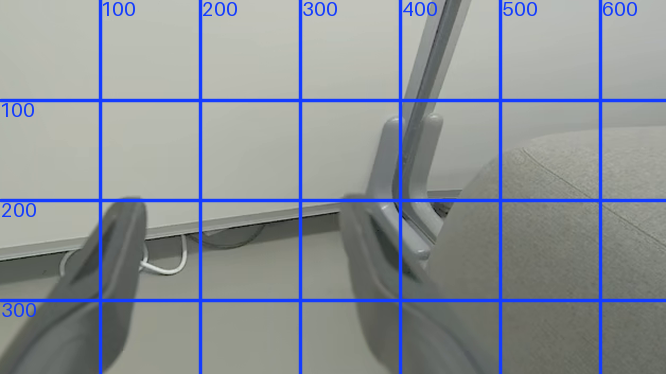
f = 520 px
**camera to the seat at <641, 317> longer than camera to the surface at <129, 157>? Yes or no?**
No

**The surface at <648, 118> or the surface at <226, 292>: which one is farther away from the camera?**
The surface at <648, 118>

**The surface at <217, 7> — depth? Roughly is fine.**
63 cm

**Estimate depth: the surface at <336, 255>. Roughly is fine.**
92 cm

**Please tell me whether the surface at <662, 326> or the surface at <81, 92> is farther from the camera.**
The surface at <81, 92>

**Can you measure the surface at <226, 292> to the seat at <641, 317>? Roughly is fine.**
53 cm

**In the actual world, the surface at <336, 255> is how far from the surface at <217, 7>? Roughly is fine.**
48 cm

